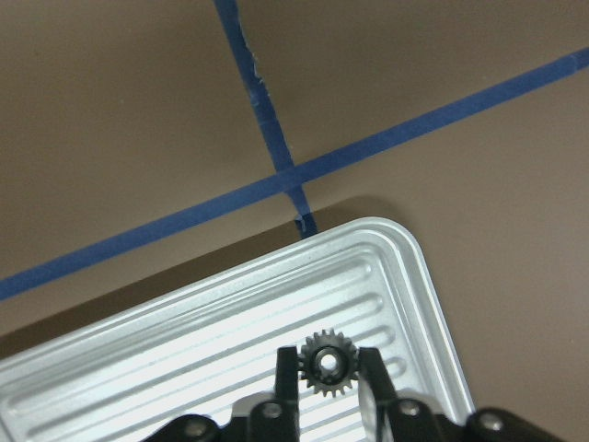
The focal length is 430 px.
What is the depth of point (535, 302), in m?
0.24
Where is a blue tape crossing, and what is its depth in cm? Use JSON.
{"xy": [291, 179], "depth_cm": 22.3}
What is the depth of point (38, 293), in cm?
22.0
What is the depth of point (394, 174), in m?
0.23
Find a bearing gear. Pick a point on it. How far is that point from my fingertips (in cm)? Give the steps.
Where the fingertips would meet: pixel (327, 375), depth ≈ 16.0 cm
Bearing gear: pixel (328, 358), depth ≈ 15.1 cm
Forward = object depth − fingertip depth = 15.1 − 16.0 = -0.9 cm
Right of the fingertips ≈ -0.1 cm
Down from the fingertips ≈ -0.9 cm
Straight-line distance = √(forward² + right² + down²) = √((-0.9)² + (-0.1)² + (-0.9)²) = 1.3 cm
